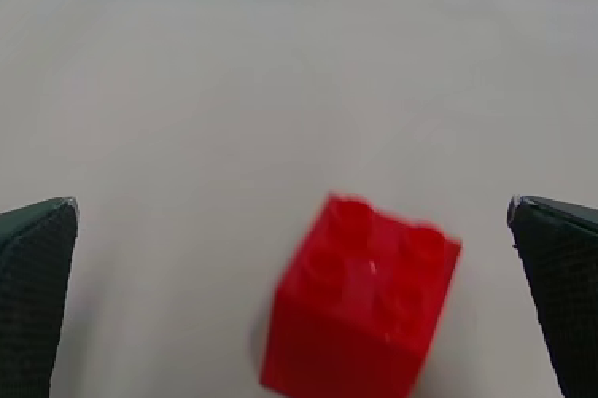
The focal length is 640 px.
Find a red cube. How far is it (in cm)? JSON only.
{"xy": [363, 311], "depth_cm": 11.9}
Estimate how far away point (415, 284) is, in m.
0.121
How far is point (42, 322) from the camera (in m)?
0.083
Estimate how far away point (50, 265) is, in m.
0.087
